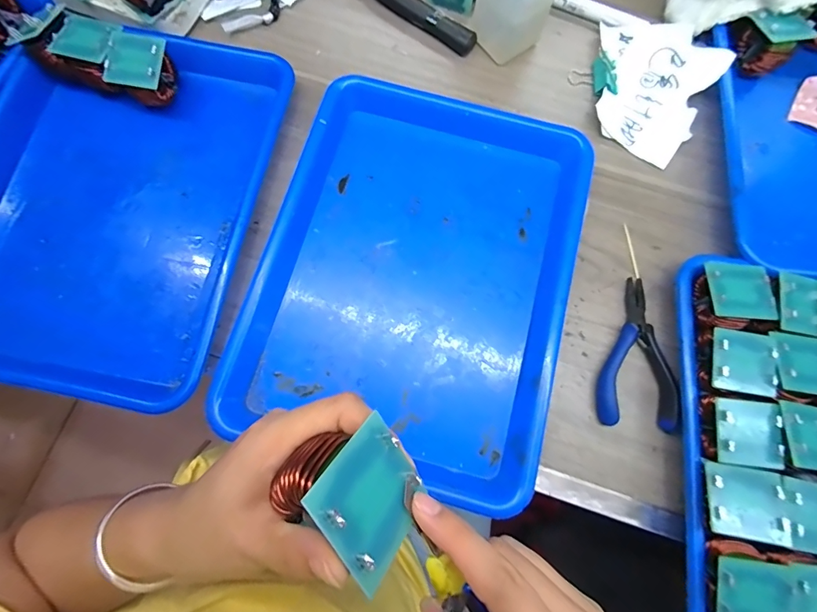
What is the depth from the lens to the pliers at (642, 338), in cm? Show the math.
Opposite edges: (628, 278), (674, 433)
Actual size parallel to the image plane ≈ 13.6 cm
Apparent size = √((674 − 628)² + (433 − 278)²) = 162 px
Focal length ≈ 400 px
Depth = focal length × actual size ÷ apparent size = 400 × 13.6 ÷ 162 = 33.6 cm
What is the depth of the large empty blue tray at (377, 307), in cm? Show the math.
Opposite edges: (531, 118), (437, 498)
Actual size parallel to the image plane ≈ 33.7 cm
Apparent size = √((531 − 437)² + (498 − 118)²) = 391 px
Depth = focal length × actual size ÷ apparent size = 400 × 33.7 ÷ 391 = 34.5 cm
